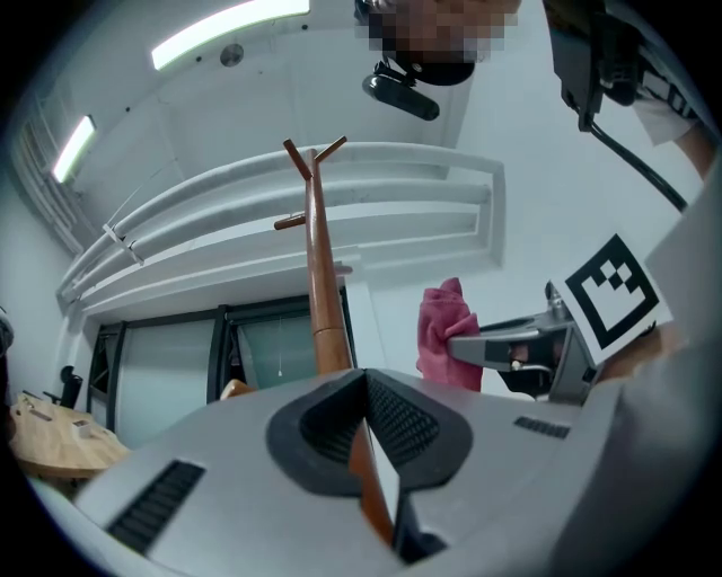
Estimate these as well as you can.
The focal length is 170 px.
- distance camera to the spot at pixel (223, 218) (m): 0.66
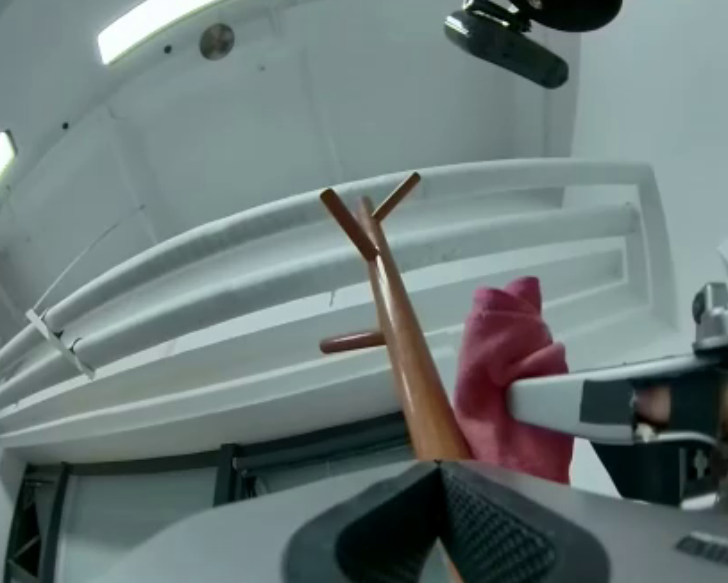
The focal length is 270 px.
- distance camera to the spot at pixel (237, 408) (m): 0.84
